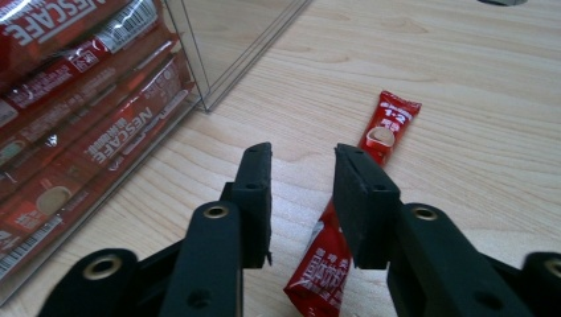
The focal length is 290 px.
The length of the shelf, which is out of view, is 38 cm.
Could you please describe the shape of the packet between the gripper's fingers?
It is long, narrow and fairly flat, like a stick.
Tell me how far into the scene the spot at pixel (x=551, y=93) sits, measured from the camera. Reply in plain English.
Looking through the camera, the spot at pixel (x=551, y=93) is about 18.8cm away.
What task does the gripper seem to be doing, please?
It seems to be about to pick up a red coffee packet, perhaps to put it with the others.
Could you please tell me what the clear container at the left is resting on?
A light wood-grain surface.
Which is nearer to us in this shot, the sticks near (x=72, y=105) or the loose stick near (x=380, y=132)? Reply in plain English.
In this photo, of the sticks near (x=72, y=105) and the loose stick near (x=380, y=132), the one closer to the camera is the sticks.
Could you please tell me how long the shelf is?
38 cm.
